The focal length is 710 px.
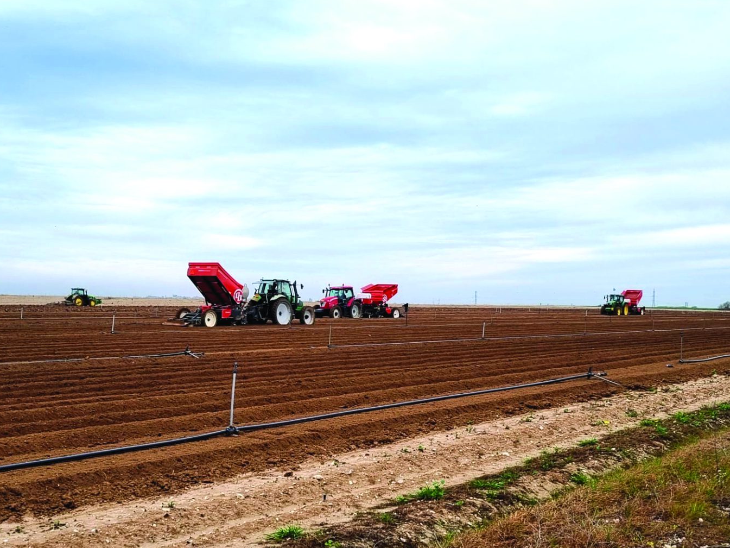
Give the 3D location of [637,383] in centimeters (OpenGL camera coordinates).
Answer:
(673, -271, -1739)

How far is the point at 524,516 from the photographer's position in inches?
275

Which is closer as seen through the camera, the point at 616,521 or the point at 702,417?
the point at 616,521

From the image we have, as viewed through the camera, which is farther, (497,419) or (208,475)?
(497,419)

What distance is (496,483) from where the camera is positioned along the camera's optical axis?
886 cm

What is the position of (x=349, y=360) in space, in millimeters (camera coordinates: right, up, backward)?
(-433, -2470, -19961)

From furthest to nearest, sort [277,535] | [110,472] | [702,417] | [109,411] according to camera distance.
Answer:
1. [702,417]
2. [109,411]
3. [110,472]
4. [277,535]

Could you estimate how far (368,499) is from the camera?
8.06m

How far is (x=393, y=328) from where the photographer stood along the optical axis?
1404 inches

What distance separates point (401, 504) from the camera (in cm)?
784

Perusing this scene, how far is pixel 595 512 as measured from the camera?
23.8 ft

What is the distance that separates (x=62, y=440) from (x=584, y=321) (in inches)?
1778

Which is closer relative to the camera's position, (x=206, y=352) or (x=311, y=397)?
(x=311, y=397)

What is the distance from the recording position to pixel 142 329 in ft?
97.5

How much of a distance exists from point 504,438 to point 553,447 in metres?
0.78

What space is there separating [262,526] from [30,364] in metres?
12.1

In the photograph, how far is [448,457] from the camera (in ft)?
33.1

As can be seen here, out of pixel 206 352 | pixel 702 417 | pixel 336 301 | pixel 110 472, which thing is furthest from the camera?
pixel 336 301

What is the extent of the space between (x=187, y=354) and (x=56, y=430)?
31.5 feet

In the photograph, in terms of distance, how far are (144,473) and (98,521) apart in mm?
1500

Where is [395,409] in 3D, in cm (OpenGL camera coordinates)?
(57, -250, -1284)

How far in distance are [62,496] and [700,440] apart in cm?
959

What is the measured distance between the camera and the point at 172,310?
54.9m
